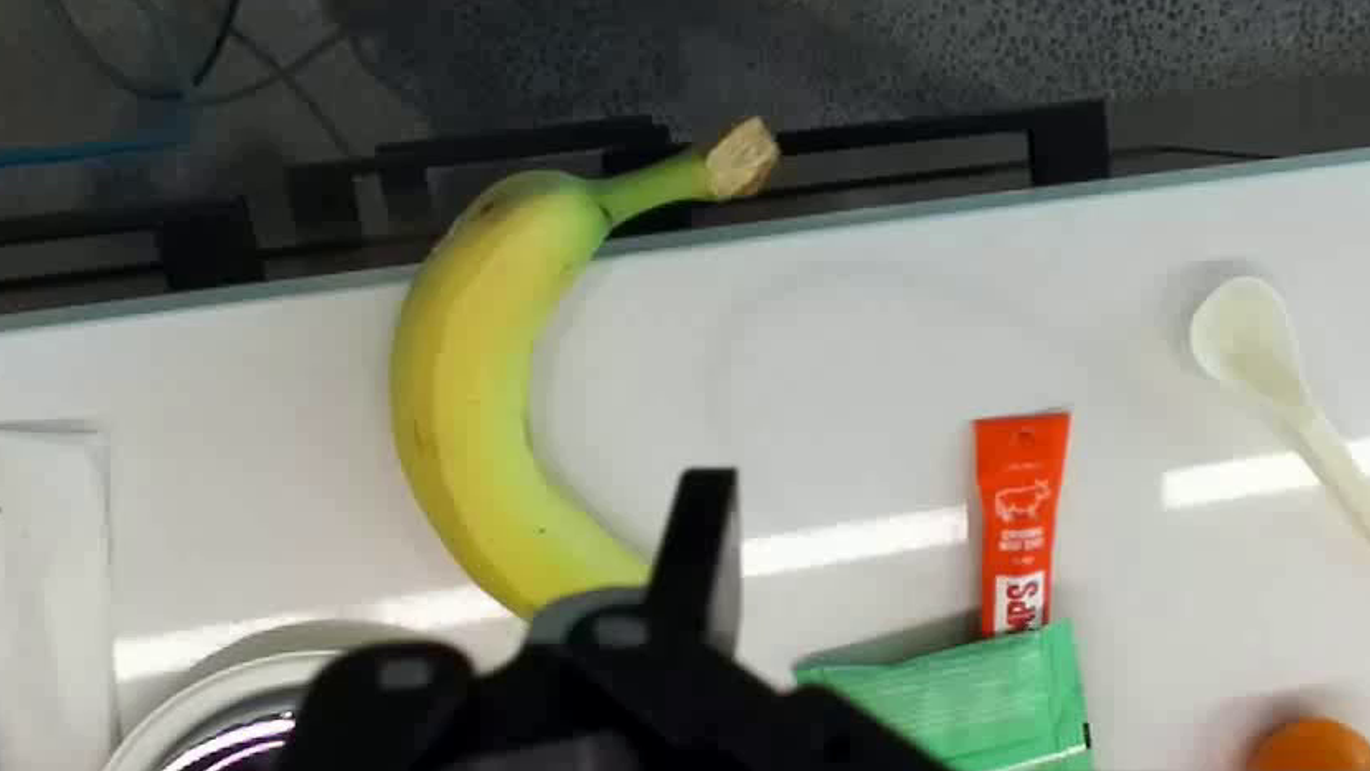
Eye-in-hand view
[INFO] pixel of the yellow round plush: Not found
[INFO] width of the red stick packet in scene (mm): 30
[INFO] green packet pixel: [974, 705]
